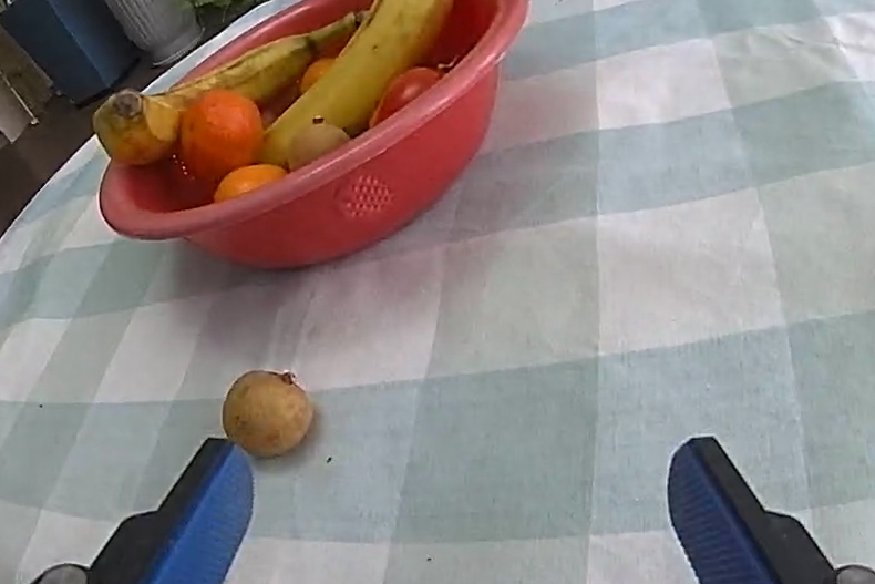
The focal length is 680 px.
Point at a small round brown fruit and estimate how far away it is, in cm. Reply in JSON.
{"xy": [266, 412], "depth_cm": 19.0}
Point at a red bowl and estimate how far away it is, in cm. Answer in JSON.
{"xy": [377, 183], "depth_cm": 22.1}
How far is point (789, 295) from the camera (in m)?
0.171
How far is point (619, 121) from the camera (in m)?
0.253
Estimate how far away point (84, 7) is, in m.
2.137
